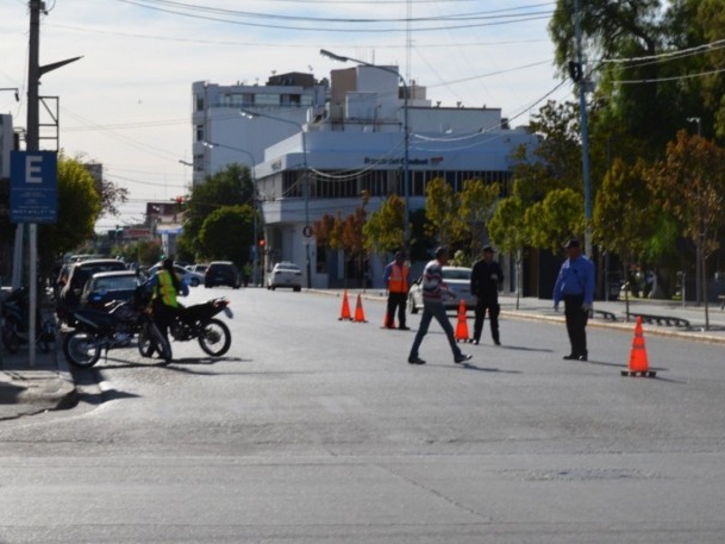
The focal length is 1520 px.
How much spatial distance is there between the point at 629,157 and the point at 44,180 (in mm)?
41064

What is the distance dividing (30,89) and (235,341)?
8.42 m

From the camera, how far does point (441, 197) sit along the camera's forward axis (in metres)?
70.5

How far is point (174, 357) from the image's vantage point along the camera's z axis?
2597 centimetres

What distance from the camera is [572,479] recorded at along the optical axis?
11.8m

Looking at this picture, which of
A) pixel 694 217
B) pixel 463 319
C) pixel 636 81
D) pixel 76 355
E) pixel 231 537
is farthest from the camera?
pixel 636 81

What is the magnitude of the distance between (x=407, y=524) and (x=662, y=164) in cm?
3698

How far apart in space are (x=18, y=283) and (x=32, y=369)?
41.8 feet

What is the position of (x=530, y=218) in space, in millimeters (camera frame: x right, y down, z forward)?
(6249, -1994, 56748)

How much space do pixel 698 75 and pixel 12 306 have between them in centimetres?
3456

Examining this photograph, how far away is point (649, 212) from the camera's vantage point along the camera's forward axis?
4203 centimetres

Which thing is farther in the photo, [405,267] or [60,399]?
[405,267]

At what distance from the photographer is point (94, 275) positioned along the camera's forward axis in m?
35.1

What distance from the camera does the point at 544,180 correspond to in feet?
209

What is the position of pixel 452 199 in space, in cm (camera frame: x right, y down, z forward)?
(422, -339, 7119)

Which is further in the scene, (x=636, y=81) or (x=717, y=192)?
(x=636, y=81)

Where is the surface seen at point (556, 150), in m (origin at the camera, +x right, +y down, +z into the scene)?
(8.13, -5.09, 63.84)

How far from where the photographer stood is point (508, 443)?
1427 centimetres

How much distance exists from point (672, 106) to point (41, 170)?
41810 mm

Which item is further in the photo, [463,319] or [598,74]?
[598,74]

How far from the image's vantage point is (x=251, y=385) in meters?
20.2

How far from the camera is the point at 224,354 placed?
26.0 metres

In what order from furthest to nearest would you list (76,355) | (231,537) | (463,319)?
(463,319) > (76,355) > (231,537)
